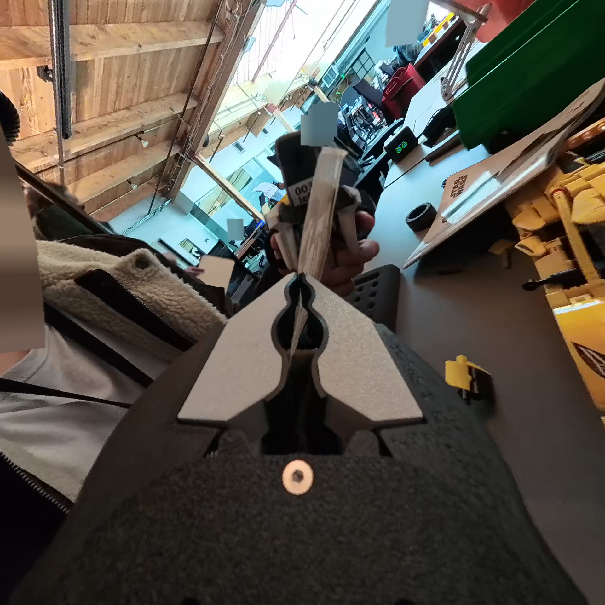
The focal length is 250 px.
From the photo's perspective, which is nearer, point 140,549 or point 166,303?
point 140,549

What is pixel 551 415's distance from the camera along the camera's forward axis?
0.148 metres

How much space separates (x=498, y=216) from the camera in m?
0.283

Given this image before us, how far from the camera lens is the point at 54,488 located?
0.196 metres

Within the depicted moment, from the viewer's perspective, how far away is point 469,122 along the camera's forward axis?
1.198 ft

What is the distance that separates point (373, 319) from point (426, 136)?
64.3 centimetres

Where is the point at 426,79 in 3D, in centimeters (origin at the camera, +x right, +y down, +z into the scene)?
(126.5, -227.8, 259.7)

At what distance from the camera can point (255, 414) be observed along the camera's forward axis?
6.7 cm

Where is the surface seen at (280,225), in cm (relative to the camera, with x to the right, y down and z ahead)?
(-1.8, -6.5, 21.5)

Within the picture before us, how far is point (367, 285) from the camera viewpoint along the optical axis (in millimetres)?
359

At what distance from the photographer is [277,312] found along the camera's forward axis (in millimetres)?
102

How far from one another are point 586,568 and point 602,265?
14.4 centimetres

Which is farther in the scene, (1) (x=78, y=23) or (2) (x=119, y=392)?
(1) (x=78, y=23)

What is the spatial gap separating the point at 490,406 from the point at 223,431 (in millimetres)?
190

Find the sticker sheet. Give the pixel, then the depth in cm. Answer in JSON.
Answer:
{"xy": [319, 209], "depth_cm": 16.0}

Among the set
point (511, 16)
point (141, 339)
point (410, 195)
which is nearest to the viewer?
point (141, 339)

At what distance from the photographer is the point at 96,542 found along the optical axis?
0.137 feet

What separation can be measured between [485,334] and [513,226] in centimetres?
13.4
